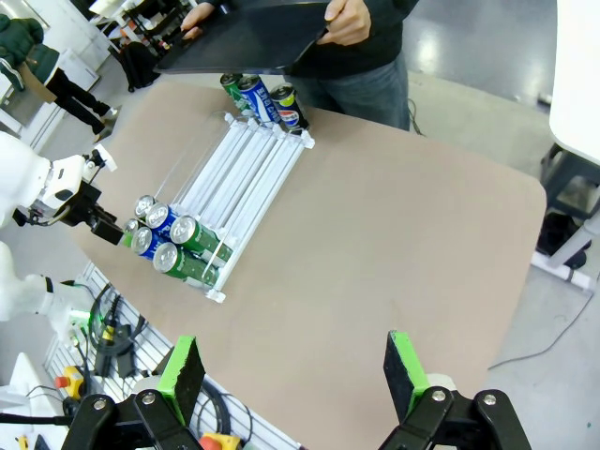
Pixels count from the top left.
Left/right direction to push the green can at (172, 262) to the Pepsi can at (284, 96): right.
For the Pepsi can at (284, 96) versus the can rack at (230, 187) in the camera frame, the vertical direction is up.
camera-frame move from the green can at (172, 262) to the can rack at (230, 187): 6 cm right, 14 cm up and 19 cm forward
